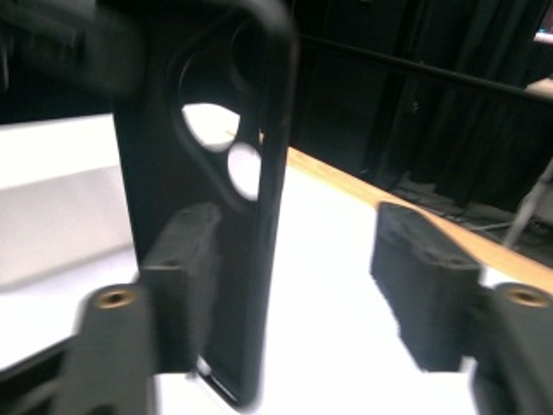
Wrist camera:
Input: What's the distance from my viewpoint to the case at <199, 173> (m)? Leave out the unit.
Output: 0.13
Input: camera to the bin at <26, 225> distance pls
I need it in m. Leave out the unit.
Output: 0.27
Input: what is distance of the spot at <370, 31> to the camera
I need it in m. Leave out the unit.
Output: 1.52
Input: Judging from the image, how far is the spot at <332, 52> from the case at <199, 173> (m)? Leave out the unit.
Output: 1.22
